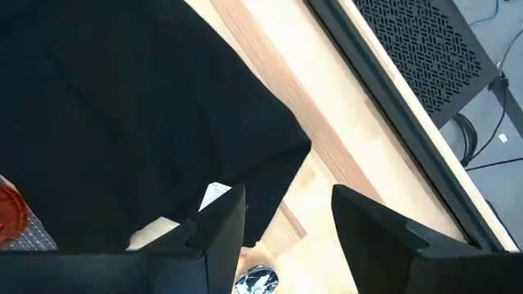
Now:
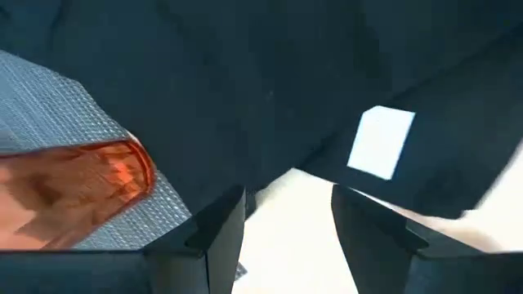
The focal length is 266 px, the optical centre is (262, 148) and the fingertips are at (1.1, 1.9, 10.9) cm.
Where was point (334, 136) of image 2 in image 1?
[191, 198]
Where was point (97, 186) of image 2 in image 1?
out of view
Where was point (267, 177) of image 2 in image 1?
[146, 220]
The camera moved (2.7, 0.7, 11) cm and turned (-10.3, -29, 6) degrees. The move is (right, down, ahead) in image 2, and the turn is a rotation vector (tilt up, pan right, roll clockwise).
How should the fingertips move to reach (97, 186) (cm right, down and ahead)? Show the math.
Match in image 1: out of view, so can't triangulate
Depth by eye ≈ 19.1 cm
Right of the camera ≈ -12.0 cm
Down from the camera ≈ 2.8 cm
Offset = (right, down, depth) − fingertips = (-12.0, 2.8, 19.1) − (1.1, 1.9, 10.9) = (-13.1, 0.9, 8.2) cm
Is that point where the fingertips would close? no
